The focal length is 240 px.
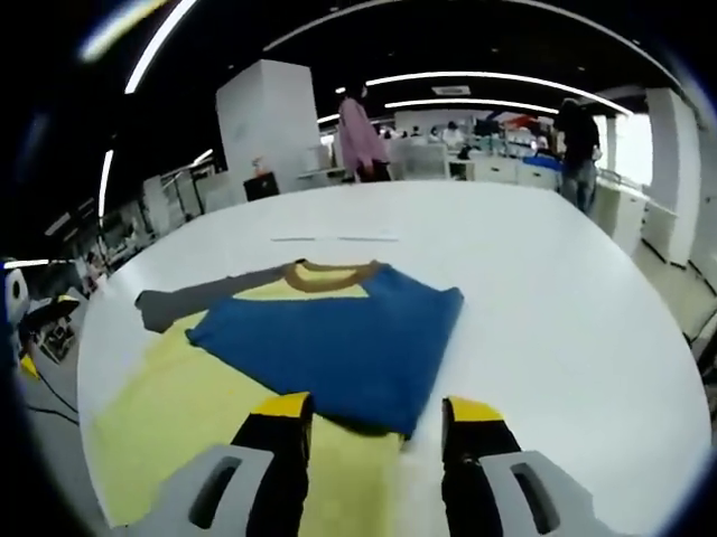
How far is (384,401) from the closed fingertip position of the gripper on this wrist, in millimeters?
26

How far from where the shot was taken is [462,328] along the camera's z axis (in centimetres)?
20.0

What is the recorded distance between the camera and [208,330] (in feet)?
0.758

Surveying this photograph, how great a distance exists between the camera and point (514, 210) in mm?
436

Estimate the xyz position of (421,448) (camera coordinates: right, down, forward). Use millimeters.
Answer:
(31, 100, 121)

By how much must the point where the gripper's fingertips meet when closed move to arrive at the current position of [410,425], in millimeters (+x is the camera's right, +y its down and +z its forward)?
(13, 30, 0)

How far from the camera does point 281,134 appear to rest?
2.358 meters

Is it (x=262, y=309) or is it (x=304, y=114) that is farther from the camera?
(x=304, y=114)

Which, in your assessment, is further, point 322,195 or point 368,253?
point 322,195

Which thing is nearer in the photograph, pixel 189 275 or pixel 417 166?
pixel 189 275

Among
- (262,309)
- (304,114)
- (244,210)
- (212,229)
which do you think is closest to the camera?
(262,309)

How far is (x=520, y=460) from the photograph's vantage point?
0.047 m

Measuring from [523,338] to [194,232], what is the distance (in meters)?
1.228

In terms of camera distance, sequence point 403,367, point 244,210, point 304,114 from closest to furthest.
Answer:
point 403,367 < point 244,210 < point 304,114

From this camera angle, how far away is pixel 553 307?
18.9 cm

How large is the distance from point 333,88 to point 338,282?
4.962 metres

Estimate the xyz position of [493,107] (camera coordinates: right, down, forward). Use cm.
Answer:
(274.9, -404.9, 366.8)

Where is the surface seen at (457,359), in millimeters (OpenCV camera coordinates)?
(68, 57, 173)

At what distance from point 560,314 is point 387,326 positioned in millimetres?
174

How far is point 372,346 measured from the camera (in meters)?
0.190

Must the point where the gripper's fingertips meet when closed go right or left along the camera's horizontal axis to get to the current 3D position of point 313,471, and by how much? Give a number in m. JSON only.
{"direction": "left", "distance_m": 0.047}

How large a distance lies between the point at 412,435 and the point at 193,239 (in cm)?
99.0

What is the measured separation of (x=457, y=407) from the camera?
8.7 cm

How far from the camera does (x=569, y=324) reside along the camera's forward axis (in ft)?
0.537

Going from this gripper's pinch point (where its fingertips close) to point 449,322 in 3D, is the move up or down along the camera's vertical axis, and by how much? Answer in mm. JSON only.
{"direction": "up", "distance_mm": 24}

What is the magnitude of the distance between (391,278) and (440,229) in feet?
0.539

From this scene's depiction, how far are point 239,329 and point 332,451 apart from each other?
168 millimetres
